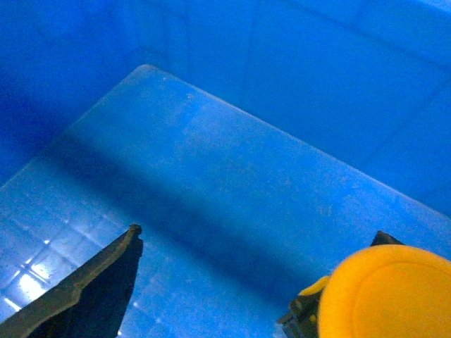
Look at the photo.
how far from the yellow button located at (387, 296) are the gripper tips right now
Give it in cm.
4.6

